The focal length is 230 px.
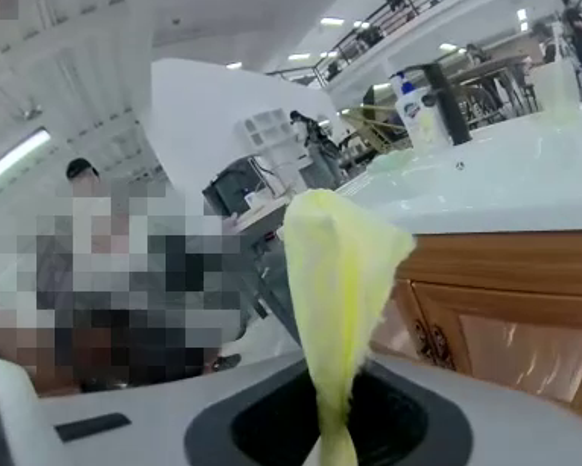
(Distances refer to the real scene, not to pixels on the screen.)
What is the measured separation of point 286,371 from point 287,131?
467.8 cm

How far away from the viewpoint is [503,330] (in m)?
0.189

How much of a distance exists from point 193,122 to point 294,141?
184.7cm

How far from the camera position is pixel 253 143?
3866 millimetres

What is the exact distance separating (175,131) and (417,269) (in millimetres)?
3791

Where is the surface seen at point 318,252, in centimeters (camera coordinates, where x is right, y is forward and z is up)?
(1.1, 9.2, -0.8)

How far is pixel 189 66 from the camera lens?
3.413m

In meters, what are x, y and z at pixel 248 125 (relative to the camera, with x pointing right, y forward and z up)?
(-0.787, 3.876, 1.874)

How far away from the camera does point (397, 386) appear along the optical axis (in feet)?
0.212

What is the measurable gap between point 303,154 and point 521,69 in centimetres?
391.9

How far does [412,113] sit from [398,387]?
21.25 inches

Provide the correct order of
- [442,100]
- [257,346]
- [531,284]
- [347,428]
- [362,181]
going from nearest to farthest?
[347,428]
[531,284]
[442,100]
[362,181]
[257,346]

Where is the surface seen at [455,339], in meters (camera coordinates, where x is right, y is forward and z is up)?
(0.231, 0.259, -0.157)

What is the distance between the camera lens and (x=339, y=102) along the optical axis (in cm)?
562.8

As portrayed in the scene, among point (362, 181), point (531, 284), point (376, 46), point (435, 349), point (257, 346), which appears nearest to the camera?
point (531, 284)

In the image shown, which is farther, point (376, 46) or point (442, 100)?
point (376, 46)

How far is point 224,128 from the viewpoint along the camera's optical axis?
3.621 metres

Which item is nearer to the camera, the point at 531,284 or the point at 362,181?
the point at 531,284

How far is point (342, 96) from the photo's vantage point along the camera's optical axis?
5522 millimetres

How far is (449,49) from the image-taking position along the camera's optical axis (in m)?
3.393

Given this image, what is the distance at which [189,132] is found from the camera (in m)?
3.289

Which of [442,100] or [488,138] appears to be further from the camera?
[442,100]

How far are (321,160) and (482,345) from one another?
4055 millimetres
